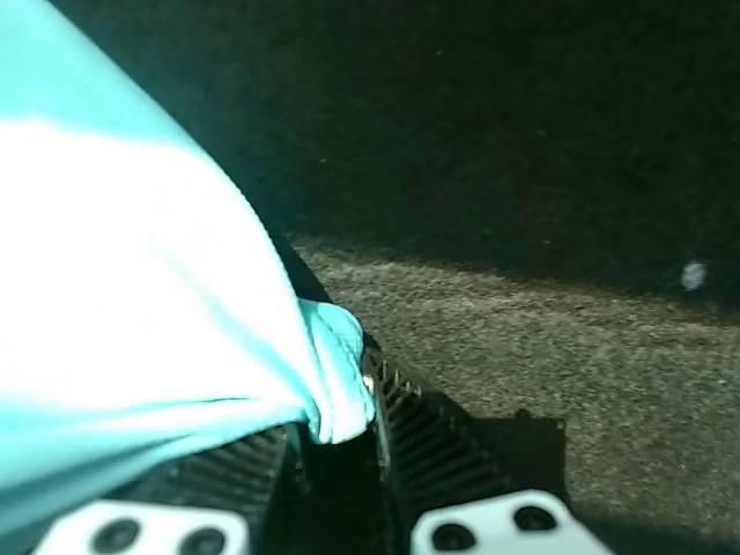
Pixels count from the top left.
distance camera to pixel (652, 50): 5.5 inches.
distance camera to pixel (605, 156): 5.7 inches.
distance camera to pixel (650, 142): 5.7 inches.
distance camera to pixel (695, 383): 6.1 inches.
